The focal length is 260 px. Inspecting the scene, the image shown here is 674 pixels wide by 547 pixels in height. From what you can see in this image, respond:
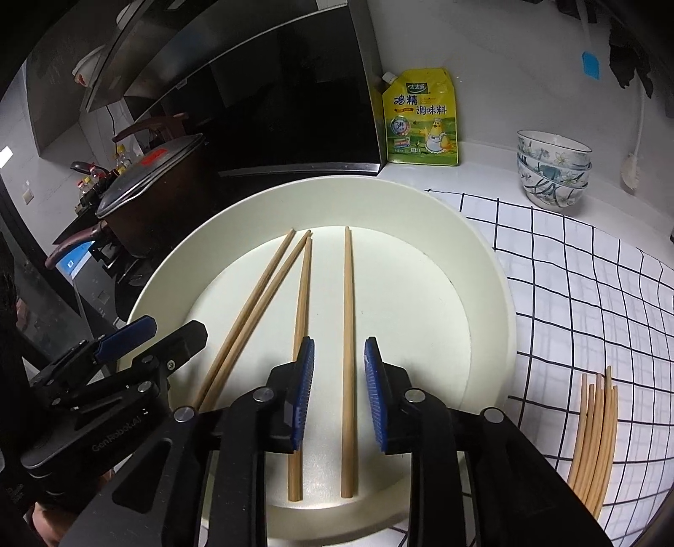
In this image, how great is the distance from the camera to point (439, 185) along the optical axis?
346 millimetres

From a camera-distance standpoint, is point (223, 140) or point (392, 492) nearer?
point (392, 492)

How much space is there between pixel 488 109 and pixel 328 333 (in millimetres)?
423

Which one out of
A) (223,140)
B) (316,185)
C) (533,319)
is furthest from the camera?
(223,140)

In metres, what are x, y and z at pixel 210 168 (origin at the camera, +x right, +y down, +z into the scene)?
(-0.173, -0.160, 0.293)

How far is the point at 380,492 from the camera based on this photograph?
114 millimetres

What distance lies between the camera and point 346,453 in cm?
13.4

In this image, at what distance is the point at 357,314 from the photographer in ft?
0.66

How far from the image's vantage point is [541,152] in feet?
0.69

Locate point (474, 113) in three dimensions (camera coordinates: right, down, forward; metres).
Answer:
(0.225, -0.287, 0.314)

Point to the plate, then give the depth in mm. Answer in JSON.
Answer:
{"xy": [485, 253], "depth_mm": 142}

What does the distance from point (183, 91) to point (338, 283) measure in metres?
0.64

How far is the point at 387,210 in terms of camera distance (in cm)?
23.1

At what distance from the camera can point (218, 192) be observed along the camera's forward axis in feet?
1.03

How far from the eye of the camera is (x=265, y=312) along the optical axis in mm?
221

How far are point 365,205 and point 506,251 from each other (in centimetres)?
16.1

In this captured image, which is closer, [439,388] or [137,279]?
[439,388]

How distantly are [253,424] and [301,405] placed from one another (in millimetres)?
20
